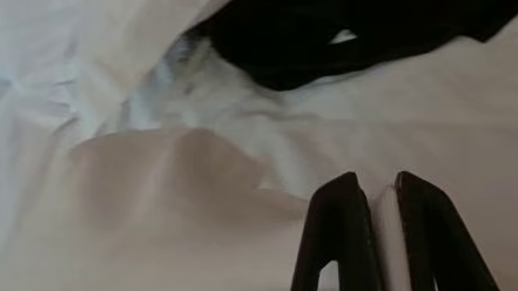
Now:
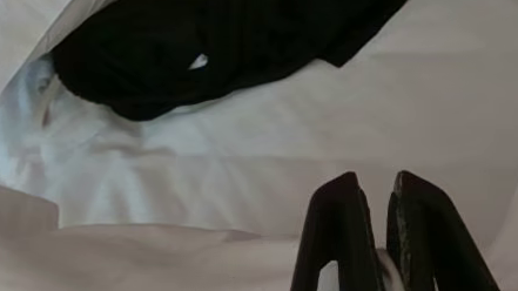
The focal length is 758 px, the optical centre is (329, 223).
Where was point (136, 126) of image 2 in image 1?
[279, 95]
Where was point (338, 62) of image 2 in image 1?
[482, 39]
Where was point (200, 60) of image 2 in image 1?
[343, 35]
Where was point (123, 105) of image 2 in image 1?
[269, 73]
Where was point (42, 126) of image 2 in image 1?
[184, 93]
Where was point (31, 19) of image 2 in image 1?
out of view
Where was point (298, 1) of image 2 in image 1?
out of view
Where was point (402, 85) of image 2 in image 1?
out of view
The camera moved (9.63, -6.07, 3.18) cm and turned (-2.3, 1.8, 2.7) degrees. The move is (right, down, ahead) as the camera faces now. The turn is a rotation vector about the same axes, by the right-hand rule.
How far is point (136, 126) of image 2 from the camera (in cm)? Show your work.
Same point in image 1: (279, 95)
Lens distortion: small
Corrected for the turn = (279, 95) rotated by (2.3, -1.8, -2.7) degrees = (248, 66)
Shift in x = 248 - 136 = 112 px
Pixels from centre = 248 - 329 = -81 px
Depth = (focal length × move right - pixels from centre × move ahead) / shift = (758 × 9.63 - (-81) × 3.18) / 112 = (7299.54 - (-257.58)) / 112 = 7557.12 / 112 = 67.5 cm
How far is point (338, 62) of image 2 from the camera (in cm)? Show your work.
Same point in image 1: (482, 39)
Lens distortion: small
Corrected for the turn = (482, 39) rotated by (2.3, -1.8, -2.7) degrees = (449, 1)
Shift in x = 449 - 338 = 111 px
Pixels from centre = 449 - 329 = 120 px
Depth = (focal length × move right - pixels from centre × move ahead) / shift = (758 × 9.63 - 120 × 3.18) / 111 = (7299.54 - 381.6) / 111 = 6917.94 / 111 = 62.3 cm
